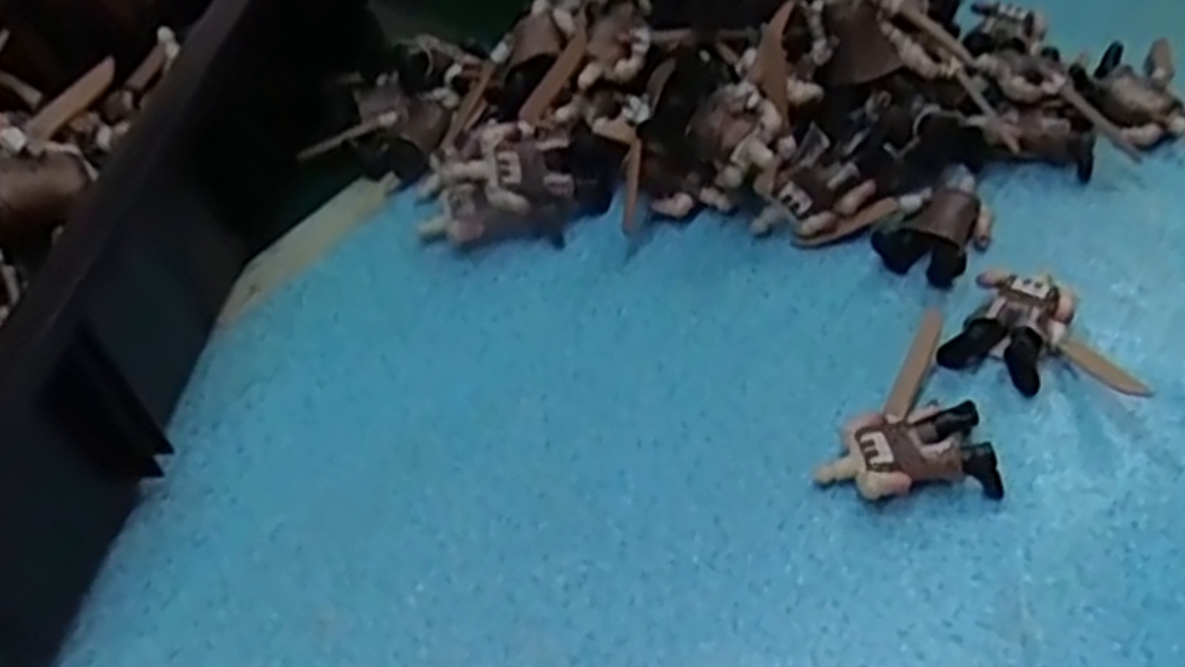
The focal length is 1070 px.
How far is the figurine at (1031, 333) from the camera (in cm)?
39.1
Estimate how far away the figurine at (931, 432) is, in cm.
37.5
